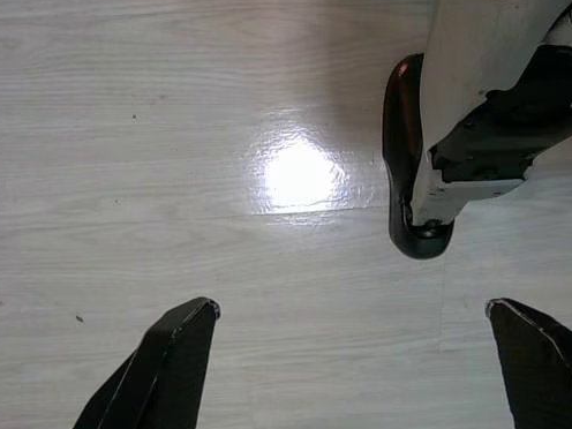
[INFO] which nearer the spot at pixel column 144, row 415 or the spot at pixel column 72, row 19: The spot at pixel column 144, row 415.
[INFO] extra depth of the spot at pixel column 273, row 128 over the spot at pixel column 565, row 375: 39.2 cm.
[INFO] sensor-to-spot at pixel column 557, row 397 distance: 7.8 cm.
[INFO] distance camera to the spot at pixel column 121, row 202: 49.0 cm.
